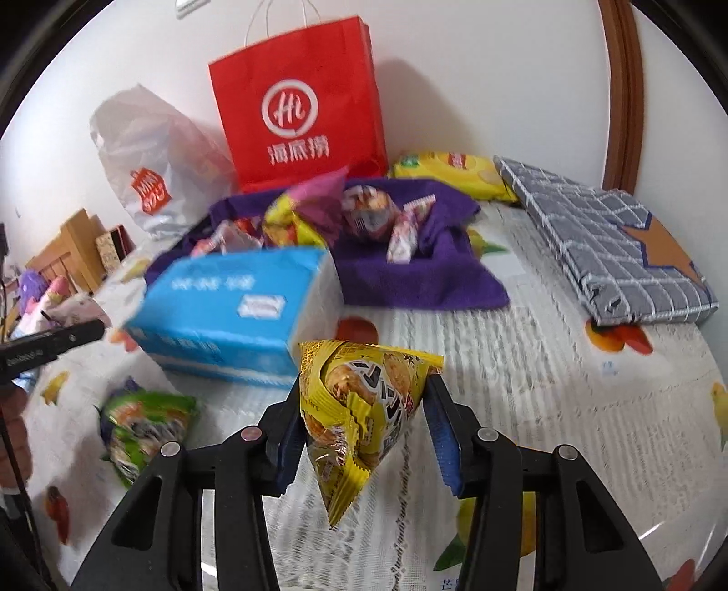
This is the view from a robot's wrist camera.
Depth-wise, the yellow chip bag at 450,175 exceeds the green snack bag at 145,427 by 23.4 cm.
Along the camera's viewing axis, the folded grey checked cloth at 605,245 is 22.1 cm out.
Along the camera's viewing axis, the yellow snack packet at 359,413 is 7.8 cm out.
